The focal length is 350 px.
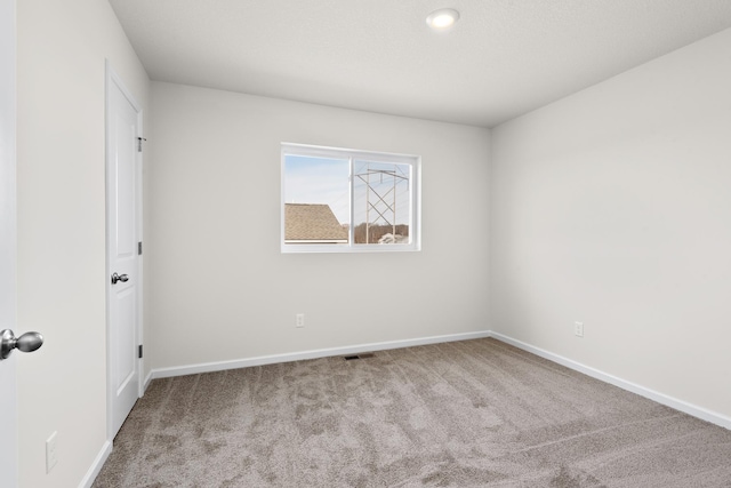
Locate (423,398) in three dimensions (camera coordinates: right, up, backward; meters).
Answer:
(0.43, -1.16, -2.64)

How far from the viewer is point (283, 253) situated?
133 inches

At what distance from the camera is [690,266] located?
2.41 m

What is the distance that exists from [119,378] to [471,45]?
317 cm

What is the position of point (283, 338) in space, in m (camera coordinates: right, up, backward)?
(-0.79, -0.91, -3.38)

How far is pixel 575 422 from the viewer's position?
2.29 meters

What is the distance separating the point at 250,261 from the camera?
326 centimetres

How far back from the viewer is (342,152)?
3.67m

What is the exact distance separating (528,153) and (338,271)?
236 centimetres

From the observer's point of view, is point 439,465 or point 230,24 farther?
point 230,24

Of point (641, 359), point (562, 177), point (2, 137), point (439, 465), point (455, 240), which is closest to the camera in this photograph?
point (2, 137)

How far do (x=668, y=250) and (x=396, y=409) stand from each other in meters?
2.25

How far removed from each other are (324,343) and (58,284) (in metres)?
2.42

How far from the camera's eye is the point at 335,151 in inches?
143

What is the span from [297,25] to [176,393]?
2755 mm

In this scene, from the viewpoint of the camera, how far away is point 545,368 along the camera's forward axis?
10.6 ft

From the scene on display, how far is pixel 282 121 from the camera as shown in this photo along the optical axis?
3346 mm

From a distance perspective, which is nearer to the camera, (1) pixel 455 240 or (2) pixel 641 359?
(2) pixel 641 359

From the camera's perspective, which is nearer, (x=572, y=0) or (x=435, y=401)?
(x=572, y=0)

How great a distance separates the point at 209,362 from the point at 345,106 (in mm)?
2751

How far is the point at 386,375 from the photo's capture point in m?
3.06

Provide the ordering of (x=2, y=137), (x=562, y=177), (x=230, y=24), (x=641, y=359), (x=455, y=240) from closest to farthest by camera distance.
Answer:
(x=2, y=137) → (x=230, y=24) → (x=641, y=359) → (x=562, y=177) → (x=455, y=240)

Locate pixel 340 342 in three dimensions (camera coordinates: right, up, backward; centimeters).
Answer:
(-25, -101, -359)
